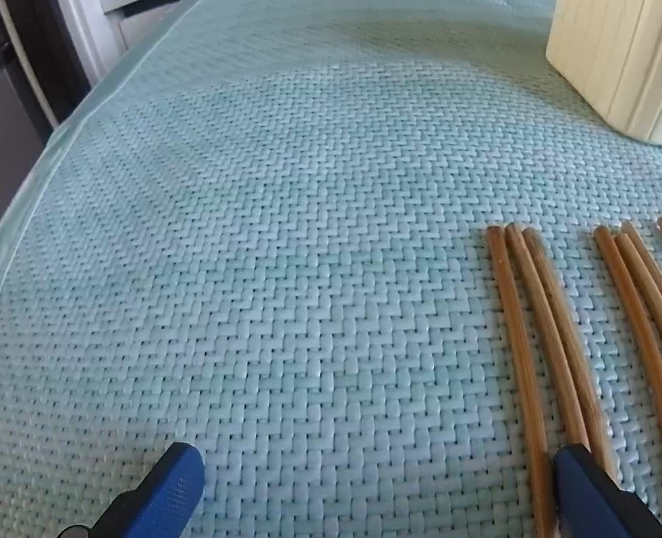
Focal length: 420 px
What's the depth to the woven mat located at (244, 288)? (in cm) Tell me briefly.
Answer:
The camera sees the woven mat located at (244, 288) at a depth of 14.8 centimetres.
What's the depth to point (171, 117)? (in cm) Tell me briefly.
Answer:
The camera sees point (171, 117) at a depth of 23.9 centimetres.
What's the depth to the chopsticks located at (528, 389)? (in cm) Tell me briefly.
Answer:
The camera sees the chopsticks located at (528, 389) at a depth of 11.0 centimetres.
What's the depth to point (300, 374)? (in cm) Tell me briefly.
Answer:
The camera sees point (300, 374) at a depth of 12.6 centimetres.
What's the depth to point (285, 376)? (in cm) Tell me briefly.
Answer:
The camera sees point (285, 376) at a depth of 12.6 centimetres.
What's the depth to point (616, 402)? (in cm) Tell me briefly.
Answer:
The camera sees point (616, 402) at a depth of 10.5 centimetres.
